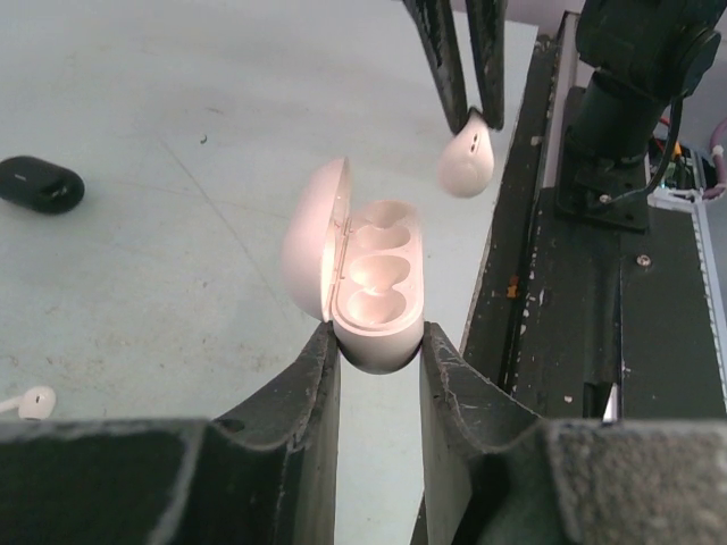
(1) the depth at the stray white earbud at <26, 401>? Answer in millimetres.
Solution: Roughly 256mm from the viewpoint.
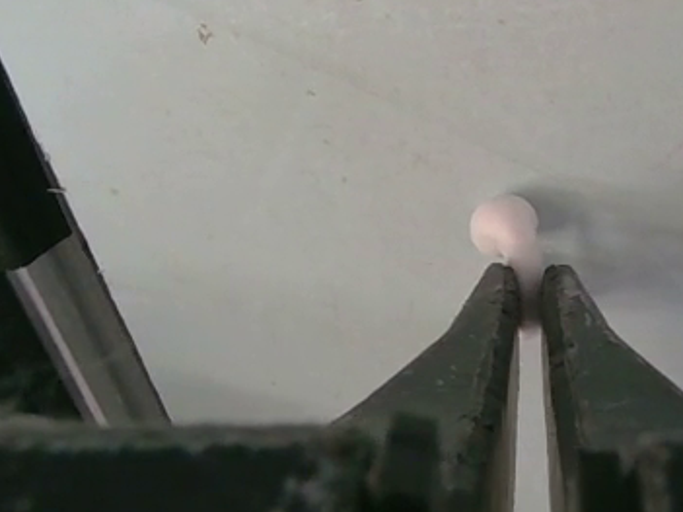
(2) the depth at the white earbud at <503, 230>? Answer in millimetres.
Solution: Roughly 159mm from the viewpoint.
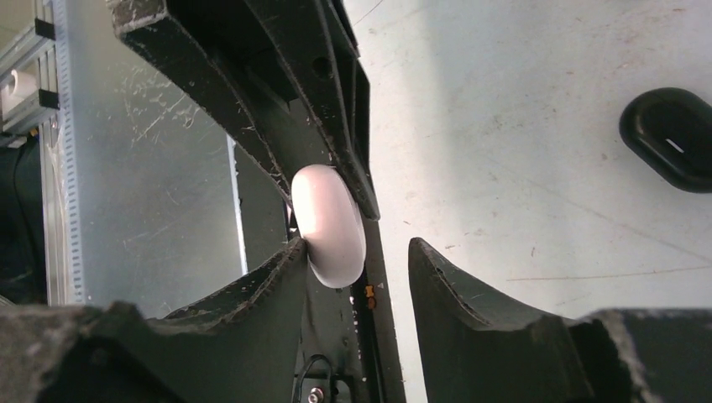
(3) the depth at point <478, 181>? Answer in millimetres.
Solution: Roughly 268mm from the viewpoint.
